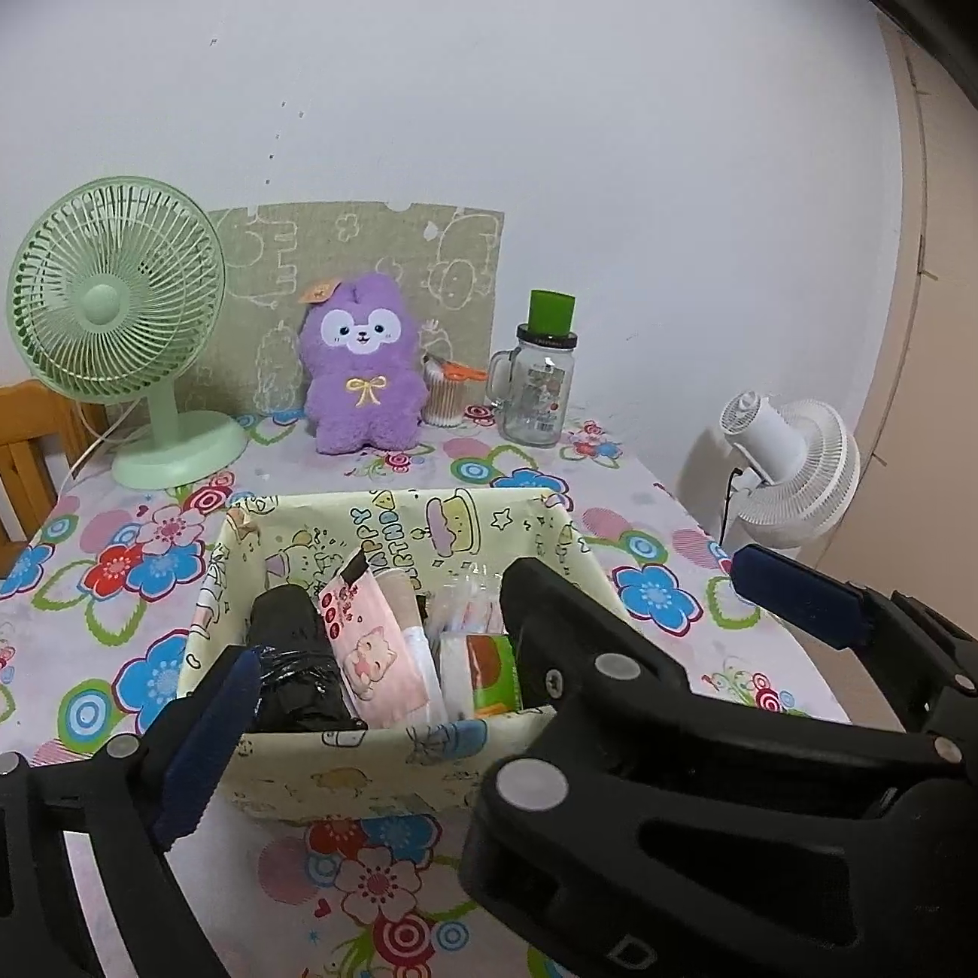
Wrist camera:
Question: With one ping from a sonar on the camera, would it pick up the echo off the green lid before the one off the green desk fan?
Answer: no

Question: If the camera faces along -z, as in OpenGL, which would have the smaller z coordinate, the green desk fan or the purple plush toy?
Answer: the purple plush toy

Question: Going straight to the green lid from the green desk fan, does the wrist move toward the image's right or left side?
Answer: right

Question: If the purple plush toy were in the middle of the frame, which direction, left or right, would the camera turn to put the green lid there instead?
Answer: right

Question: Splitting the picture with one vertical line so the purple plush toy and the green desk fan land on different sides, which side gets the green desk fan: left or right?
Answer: left

